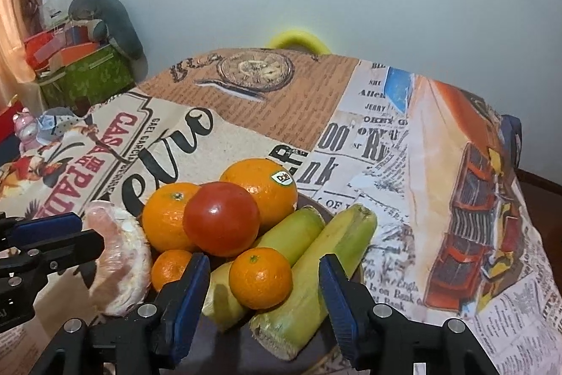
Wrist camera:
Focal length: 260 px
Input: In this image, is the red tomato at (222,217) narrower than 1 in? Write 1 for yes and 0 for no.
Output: 0
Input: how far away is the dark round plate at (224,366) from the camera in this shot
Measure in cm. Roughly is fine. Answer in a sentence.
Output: The depth of the dark round plate at (224,366) is 13 cm.
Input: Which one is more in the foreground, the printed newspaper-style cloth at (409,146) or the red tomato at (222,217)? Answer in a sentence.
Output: Looking at the printed newspaper-style cloth at (409,146) and the red tomato at (222,217), what sits nearer the lens is the red tomato.
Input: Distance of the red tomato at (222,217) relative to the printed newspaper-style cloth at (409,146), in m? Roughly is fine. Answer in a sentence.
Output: Between the printed newspaper-style cloth at (409,146) and the red tomato at (222,217), the distance is 0.26 m.
